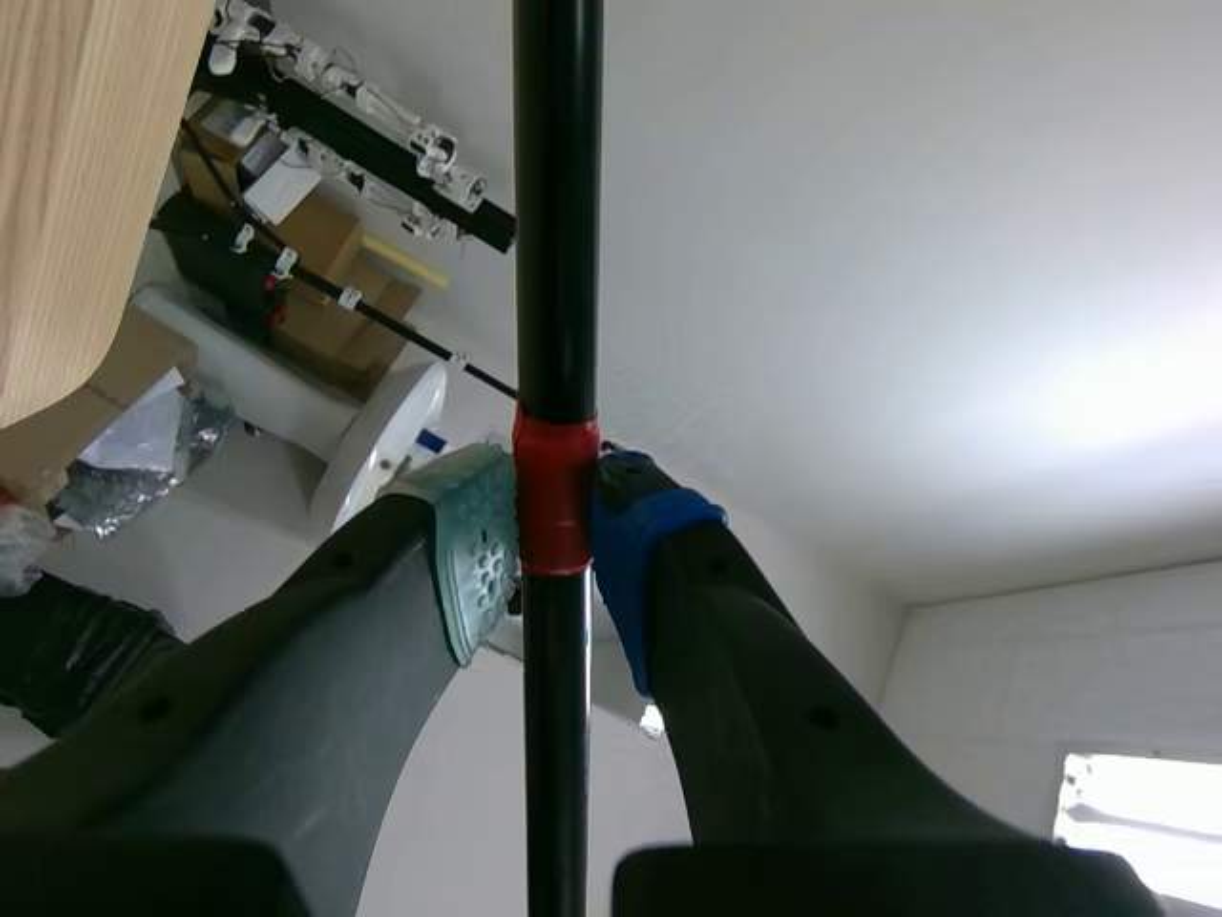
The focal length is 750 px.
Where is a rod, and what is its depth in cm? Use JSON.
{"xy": [554, 772], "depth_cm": 13.0}
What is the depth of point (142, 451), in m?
1.714
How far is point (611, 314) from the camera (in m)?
1.985
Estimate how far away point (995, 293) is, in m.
1.380
